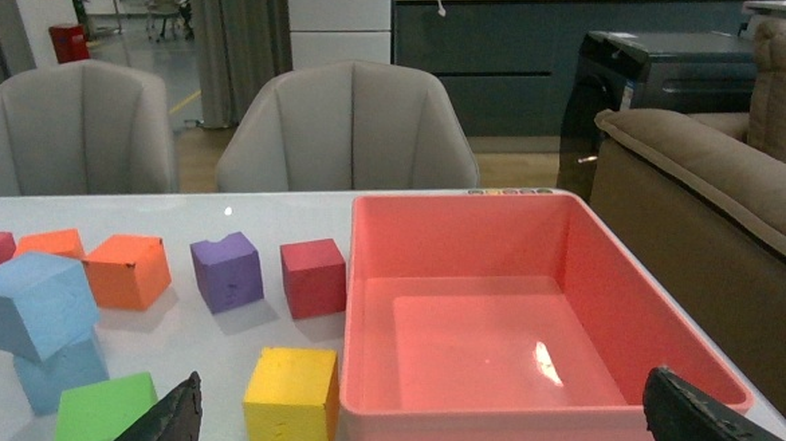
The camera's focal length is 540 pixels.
Along the camera's viewing axis, the squeezed blue block at x=32, y=300 is 16 in out.
From the hand's current position, the squeezed blue block at x=32, y=300 is to the left.
